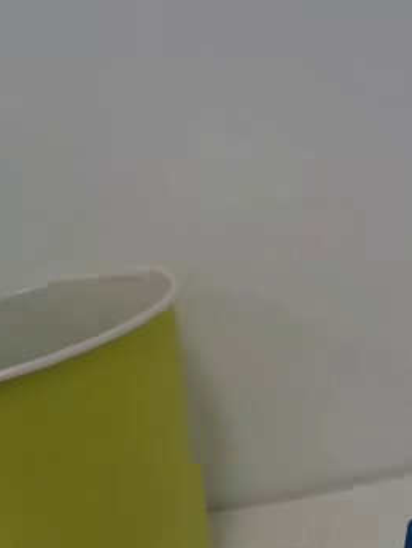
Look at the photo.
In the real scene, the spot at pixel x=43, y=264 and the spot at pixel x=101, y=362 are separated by 18 centimetres, point to point.
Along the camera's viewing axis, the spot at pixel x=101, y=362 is 30 centimetres out.
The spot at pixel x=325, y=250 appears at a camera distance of 47 centimetres.
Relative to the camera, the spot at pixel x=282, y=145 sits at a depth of 45 centimetres.
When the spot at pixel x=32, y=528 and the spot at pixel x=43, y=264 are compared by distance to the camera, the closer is the spot at pixel x=32, y=528.
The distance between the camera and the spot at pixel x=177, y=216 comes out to 46 centimetres.
